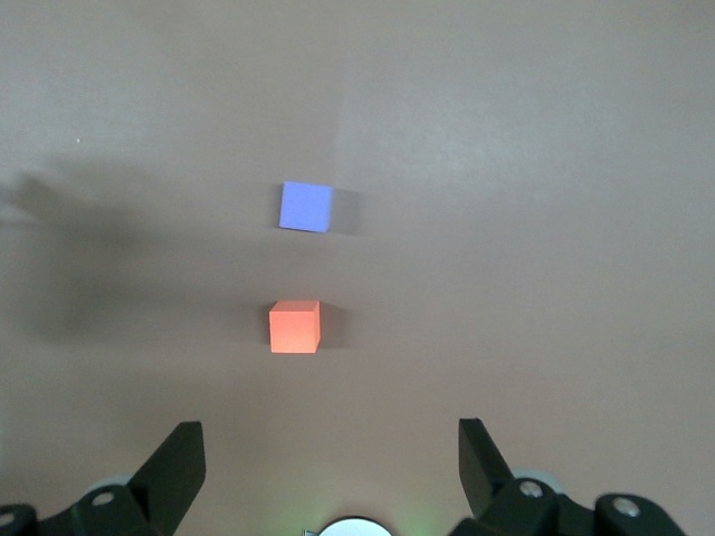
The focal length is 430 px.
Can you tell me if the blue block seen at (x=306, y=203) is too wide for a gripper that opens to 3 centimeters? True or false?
true

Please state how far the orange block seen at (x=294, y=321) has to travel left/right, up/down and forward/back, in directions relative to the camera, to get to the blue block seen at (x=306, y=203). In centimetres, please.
right: 2.1 centimeters, up: 15.7 centimeters and back: 3.1 centimeters

